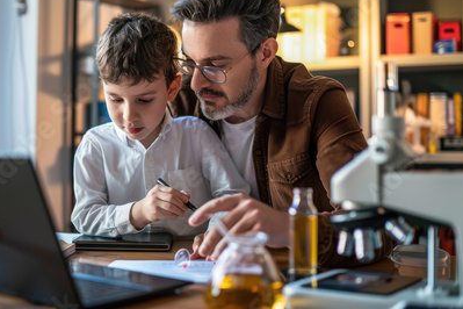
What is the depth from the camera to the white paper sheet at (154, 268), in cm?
111.0
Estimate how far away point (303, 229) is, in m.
0.945
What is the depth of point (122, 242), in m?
1.345
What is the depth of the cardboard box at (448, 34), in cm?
284.4
